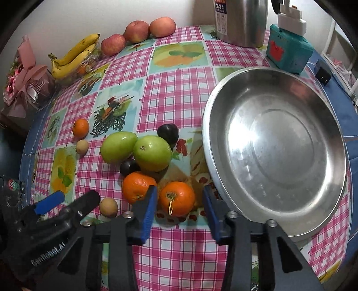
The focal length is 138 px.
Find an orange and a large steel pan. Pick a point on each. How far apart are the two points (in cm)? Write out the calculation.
Orange: at (176, 197), depth ≈ 12.3 cm
Large steel pan: at (277, 152), depth ≈ 14.3 cm
Gap in the image plane ≈ 13.6 cm
Depth gap = 14.3 - 12.3 = 2.0 cm
Total distance = sqrt(gap in the image plane^2 + depth gap^2) = sqrt(13.6^2 + 2.0^2) = 13.7 cm
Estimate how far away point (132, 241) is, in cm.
6.3
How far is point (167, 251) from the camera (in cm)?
13.2
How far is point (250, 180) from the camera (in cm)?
14.1
